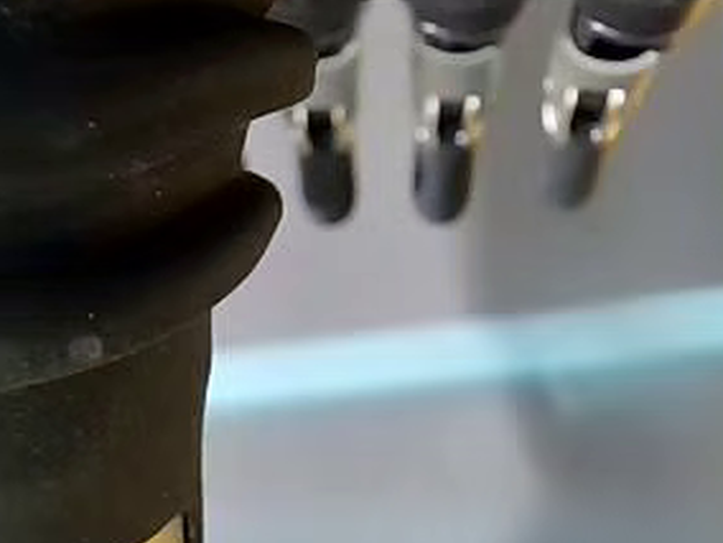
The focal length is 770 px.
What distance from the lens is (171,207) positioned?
6.1cm

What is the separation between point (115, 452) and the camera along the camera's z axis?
6.6 centimetres

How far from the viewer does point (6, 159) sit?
0.156ft

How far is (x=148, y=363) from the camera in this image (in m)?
0.064

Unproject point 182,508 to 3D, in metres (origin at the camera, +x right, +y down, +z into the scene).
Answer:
(-0.018, 0.024, 0.076)

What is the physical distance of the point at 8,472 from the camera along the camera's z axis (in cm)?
6.2

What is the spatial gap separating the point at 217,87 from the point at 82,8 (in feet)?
0.037

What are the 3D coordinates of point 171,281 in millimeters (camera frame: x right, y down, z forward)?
(-15, 1, 60)

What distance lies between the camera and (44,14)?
0.157 ft

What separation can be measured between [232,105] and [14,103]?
0.018m

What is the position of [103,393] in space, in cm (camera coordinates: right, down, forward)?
(-2.1, 1.0, 6.3)

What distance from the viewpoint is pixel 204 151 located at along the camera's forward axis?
62 millimetres

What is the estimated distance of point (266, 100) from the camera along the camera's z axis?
0.213ft

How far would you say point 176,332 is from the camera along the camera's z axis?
0.063 metres
